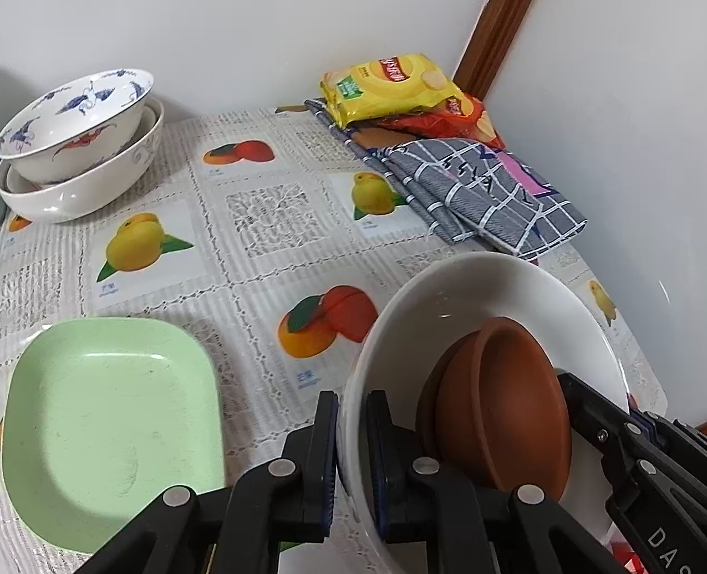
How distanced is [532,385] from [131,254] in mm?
291

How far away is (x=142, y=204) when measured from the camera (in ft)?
0.905

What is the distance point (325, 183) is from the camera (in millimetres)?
357

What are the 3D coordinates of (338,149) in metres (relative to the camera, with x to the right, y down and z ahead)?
(-0.019, -0.175, 0.410)

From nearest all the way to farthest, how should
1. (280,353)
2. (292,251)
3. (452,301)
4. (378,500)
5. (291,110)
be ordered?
1. (378,500)
2. (452,301)
3. (280,353)
4. (292,251)
5. (291,110)

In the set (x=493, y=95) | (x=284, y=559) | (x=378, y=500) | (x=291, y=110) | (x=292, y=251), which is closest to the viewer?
(x=378, y=500)

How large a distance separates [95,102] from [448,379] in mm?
446

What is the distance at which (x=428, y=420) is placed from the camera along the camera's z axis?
0.099 meters

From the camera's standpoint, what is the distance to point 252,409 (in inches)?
8.08

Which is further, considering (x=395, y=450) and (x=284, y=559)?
(x=284, y=559)

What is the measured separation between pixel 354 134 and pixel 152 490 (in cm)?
43.9

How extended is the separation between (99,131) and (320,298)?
0.239 meters

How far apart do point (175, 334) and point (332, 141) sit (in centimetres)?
33.2

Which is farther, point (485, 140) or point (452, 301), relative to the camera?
point (485, 140)

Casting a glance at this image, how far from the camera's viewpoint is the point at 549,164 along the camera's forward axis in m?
0.544

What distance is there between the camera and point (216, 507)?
6.3 centimetres

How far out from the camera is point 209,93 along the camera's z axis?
391 mm

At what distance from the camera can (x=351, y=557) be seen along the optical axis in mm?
161

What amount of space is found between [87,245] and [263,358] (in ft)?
0.646

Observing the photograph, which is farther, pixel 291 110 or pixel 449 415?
pixel 291 110

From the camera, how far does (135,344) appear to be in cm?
18.5

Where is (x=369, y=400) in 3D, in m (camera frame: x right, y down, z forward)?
(0.004, 0.031, 0.090)

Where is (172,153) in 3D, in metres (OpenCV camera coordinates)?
(-0.208, -0.160, 0.335)
